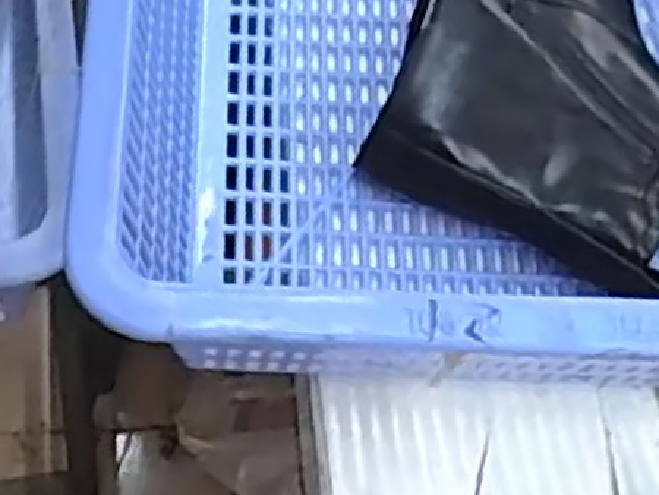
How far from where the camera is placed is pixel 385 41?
22.28 inches

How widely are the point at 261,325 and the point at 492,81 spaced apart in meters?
0.228

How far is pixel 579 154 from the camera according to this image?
49.2cm

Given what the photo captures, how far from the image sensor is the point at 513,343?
13.32 inches

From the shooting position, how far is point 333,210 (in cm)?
51.6

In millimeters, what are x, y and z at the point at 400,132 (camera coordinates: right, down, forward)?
(32, -54, 500)

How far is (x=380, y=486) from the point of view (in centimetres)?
46.6

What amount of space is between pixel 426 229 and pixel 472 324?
0.187 metres

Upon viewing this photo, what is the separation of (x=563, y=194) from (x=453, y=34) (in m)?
0.094

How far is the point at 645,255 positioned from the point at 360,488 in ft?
0.513

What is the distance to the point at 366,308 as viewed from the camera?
337 mm

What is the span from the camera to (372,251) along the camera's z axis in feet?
1.670

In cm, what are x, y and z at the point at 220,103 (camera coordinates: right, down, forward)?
(-5.5, -7.2, 52.9)

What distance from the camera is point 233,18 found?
554mm

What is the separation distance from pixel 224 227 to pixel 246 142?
0.049 m

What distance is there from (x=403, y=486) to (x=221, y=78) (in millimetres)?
217

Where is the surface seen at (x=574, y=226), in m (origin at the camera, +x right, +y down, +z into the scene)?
(0.106, -0.010, 0.480)

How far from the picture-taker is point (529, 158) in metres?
0.494
